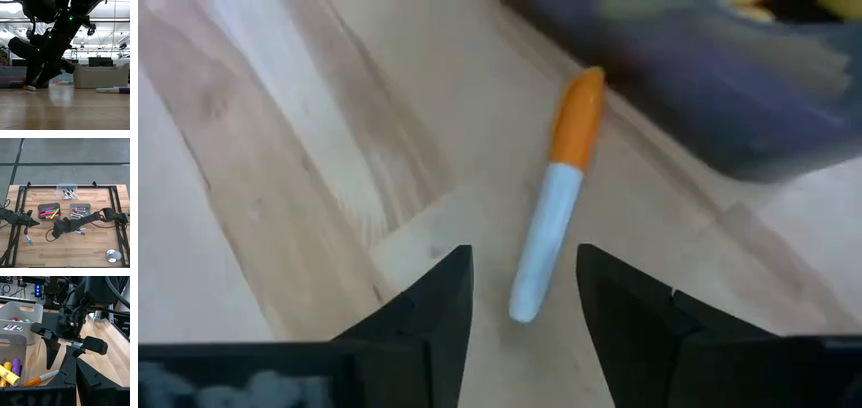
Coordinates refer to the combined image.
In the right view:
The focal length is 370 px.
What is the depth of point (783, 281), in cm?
11.2
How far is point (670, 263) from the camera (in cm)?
11.8
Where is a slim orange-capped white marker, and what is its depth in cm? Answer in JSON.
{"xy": [553, 216], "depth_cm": 11.6}
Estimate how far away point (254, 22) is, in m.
0.17
